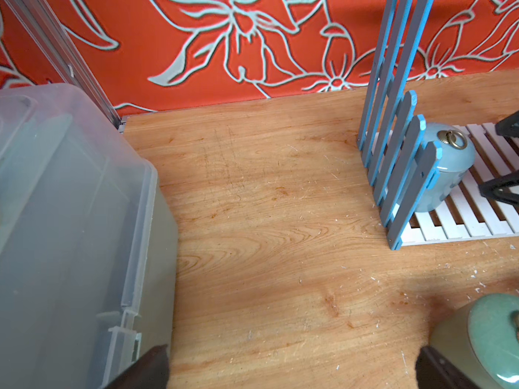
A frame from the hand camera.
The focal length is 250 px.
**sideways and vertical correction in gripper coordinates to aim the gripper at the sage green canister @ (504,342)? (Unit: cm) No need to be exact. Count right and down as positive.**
17, 9

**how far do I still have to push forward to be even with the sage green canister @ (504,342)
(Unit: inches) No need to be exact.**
3

